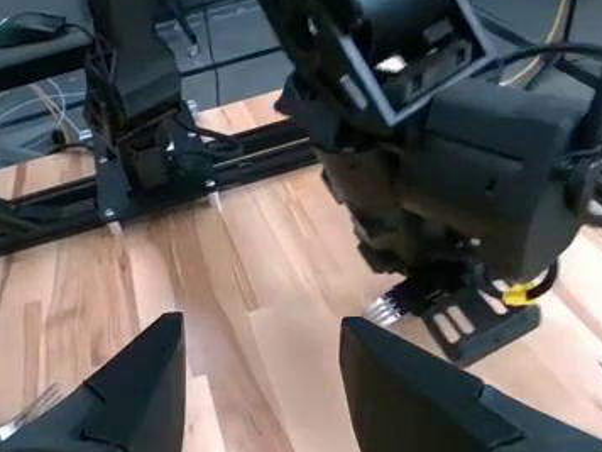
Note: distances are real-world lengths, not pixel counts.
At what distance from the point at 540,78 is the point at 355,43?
7.946 ft

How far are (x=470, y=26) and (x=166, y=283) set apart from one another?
1.072ft

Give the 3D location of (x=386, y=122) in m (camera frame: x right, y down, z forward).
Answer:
(0.035, -0.043, 0.240)

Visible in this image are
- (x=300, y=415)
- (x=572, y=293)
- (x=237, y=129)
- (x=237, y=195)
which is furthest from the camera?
(x=237, y=129)

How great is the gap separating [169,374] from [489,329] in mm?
264

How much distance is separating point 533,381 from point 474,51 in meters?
0.229

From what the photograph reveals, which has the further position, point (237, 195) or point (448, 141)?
point (237, 195)

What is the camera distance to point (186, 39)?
10.429 feet

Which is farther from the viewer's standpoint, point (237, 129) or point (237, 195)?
point (237, 129)

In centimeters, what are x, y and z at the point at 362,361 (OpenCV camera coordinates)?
(1.0, 2.3, 9.3)

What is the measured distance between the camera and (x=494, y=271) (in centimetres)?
25.7

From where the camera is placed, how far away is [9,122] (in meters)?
2.502

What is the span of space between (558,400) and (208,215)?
0.336 m

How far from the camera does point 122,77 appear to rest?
450 mm

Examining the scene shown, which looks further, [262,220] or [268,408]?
[262,220]

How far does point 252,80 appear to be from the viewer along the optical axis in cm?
269.2

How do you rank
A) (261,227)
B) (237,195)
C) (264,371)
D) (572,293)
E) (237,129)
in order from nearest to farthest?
(264,371) < (572,293) < (261,227) < (237,195) < (237,129)

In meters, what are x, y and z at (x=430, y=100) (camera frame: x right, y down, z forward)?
(0.055, -0.054, 0.249)

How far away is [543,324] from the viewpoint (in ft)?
1.364

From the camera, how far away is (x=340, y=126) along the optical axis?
274 millimetres

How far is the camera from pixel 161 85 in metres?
0.476

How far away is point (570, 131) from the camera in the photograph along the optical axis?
22.1 centimetres

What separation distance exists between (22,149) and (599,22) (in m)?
2.663
